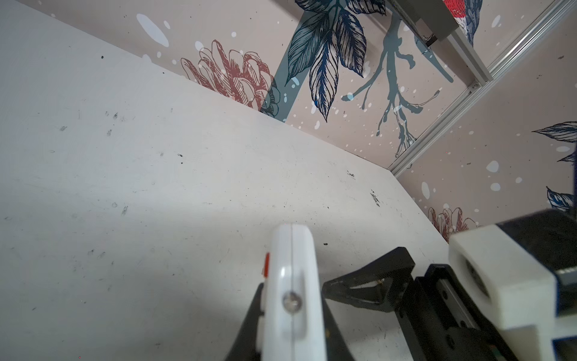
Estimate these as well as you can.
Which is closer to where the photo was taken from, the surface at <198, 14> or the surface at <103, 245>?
The surface at <103, 245> is in front.
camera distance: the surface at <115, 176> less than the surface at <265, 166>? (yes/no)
Yes
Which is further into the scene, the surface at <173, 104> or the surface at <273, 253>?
That would be the surface at <173, 104>.
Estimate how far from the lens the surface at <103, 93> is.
Close to 298 mm.
